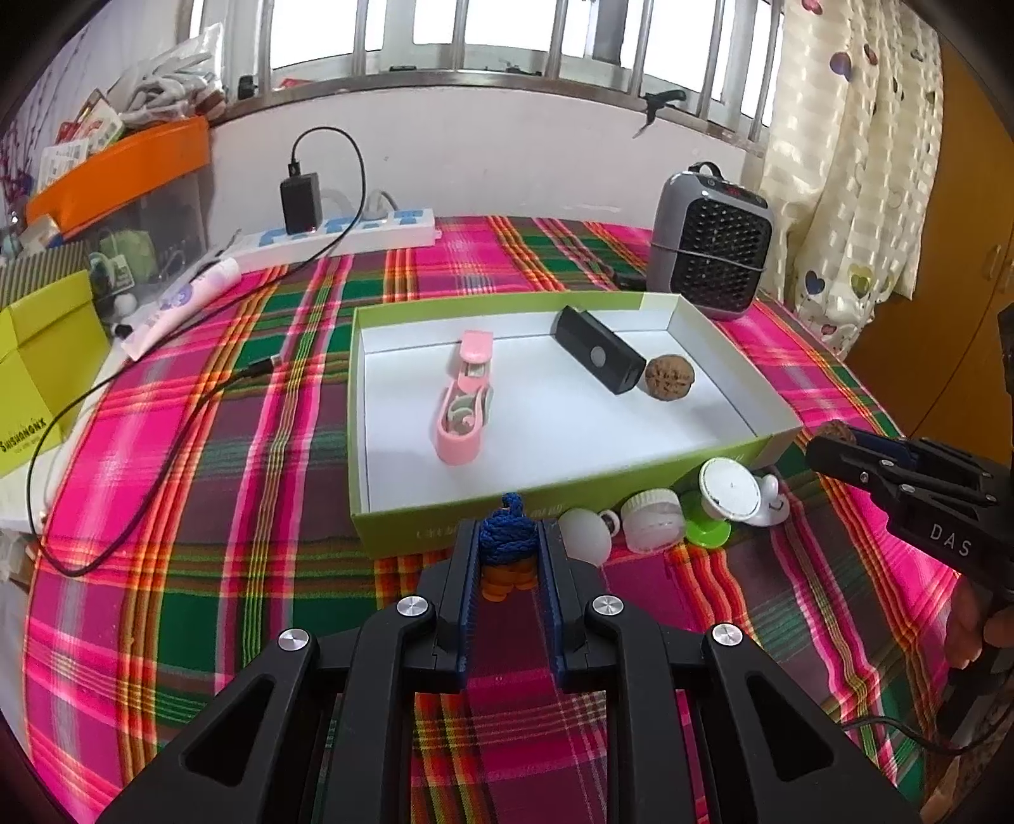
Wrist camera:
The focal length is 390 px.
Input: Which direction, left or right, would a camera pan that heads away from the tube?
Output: right
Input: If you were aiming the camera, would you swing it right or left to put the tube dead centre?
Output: left
